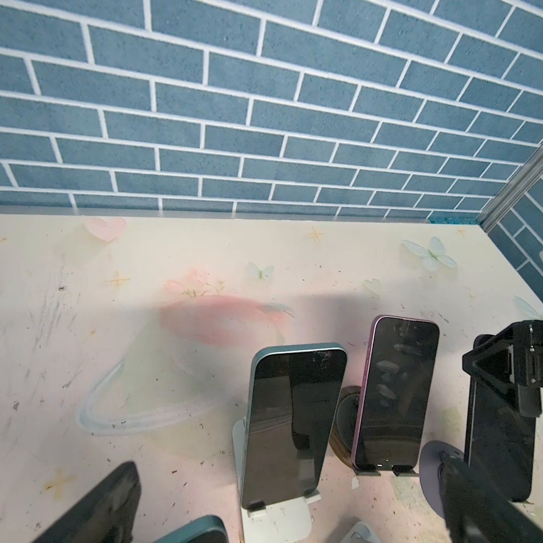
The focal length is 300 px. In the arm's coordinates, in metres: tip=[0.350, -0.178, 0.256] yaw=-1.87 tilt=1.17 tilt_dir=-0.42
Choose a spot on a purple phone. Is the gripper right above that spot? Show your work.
Purple phone: at (396, 392)
Where the gripper would land: (214, 525)
Offset right in the image ≈ 0.151 m
Offset up in the image ≈ 0.094 m
Image right, in the arm's axes = (cos(yaw), sin(yaw)) = (cos(-1.87), sin(-1.87)) = (-0.295, -0.956)
Image up, in the arm's axes = (-sin(yaw), cos(yaw)) = (0.956, -0.295)
Move = offset right × image right + offset up × image up = 0.151 × (-0.295, -0.956) + 0.094 × (0.956, -0.295) = (0.045, -0.172) m
New position = tip + move = (0.350, -0.178) + (0.045, -0.172) = (0.395, -0.350) m
Length of the move = √(0.045² + (-0.172)²) = 0.178 m
Lined up (within 0.02 m)? 0.178 ≥ 0.02, so no
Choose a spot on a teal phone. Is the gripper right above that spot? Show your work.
Teal phone: at (290, 422)
Where the gripper would land: (214, 525)
Offset right in the image ≈ 0.038 m
Offset up in the image ≈ 0.051 m
Image right, in the arm's axes = (cos(yaw), sin(yaw)) = (cos(-1.87), sin(-1.87)) = (-0.295, -0.956)
Image up, in the arm's axes = (-sin(yaw), cos(yaw)) = (0.956, -0.295)
Move = offset right × image right + offset up × image up = 0.038 × (-0.295, -0.956) + 0.051 × (0.956, -0.295) = (0.038, -0.051) m
New position = tip + move = (0.350, -0.178) + (0.038, -0.051) = (0.388, -0.229) m
Length of the move = √(0.038² + (-0.051)²) = 0.064 m
Lined up (within 0.02 m)? 0.064 ≥ 0.02, so no
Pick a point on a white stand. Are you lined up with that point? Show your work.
White stand: at (278, 517)
Where the gripper would land: (214, 525)
Offset right in the image ≈ 0.059 m
Offset up in the image ≈ 0.006 m
Image right, in the arm's axes = (cos(yaw), sin(yaw)) = (cos(-1.87), sin(-1.87)) = (-0.295, -0.956)
Image up, in the arm's axes = (-sin(yaw), cos(yaw)) = (0.956, -0.295)
Move = offset right × image right + offset up × image up = 0.059 × (-0.295, -0.956) + 0.006 × (0.956, -0.295) = (-0.012, -0.058) m
New position = tip + move = (0.350, -0.178) + (-0.012, -0.058) = (0.338, -0.236) m
Length of the move = √((-0.012)² + (-0.058)²) = 0.059 m
Lined up (within 0.02 m)? 0.059 ≥ 0.02, so no
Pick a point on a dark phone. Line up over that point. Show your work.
Dark phone: at (500, 451)
Where the gripper would land: (214, 525)
Offset right in the image ≈ 0.253 m
Offset up in the image ≈ 0.051 m
Image right, in the arm's axes = (cos(yaw), sin(yaw)) = (cos(-1.87), sin(-1.87)) = (-0.295, -0.956)
Image up, in the arm's axes = (-sin(yaw), cos(yaw)) = (0.956, -0.295)
Move = offset right × image right + offset up × image up = 0.253 × (-0.295, -0.956) + 0.051 × (0.956, -0.295) = (-0.026, -0.257) m
New position = tip + move = (0.350, -0.178) + (-0.026, -0.257) = (0.324, -0.435) m
Length of the move = √((-0.026)² + (-0.257)²) = 0.258 m
Already lined up (within 0.02 m)? 0.258 ≥ 0.02, so no
